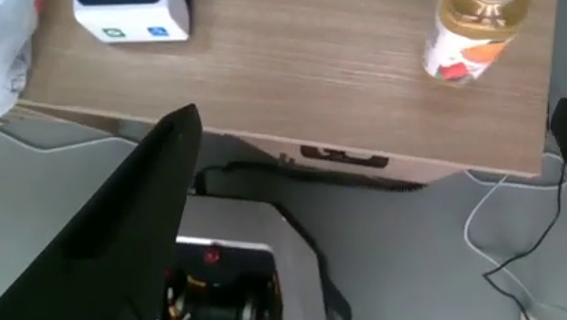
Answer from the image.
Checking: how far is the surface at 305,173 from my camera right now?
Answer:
It's roughly 119.9 centimetres from the lens.
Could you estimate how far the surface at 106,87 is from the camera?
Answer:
Roughly 48.8 centimetres.
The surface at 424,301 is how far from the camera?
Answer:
111.8 centimetres.
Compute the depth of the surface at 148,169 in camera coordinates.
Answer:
Roughly 9.1 centimetres from the viewpoint.
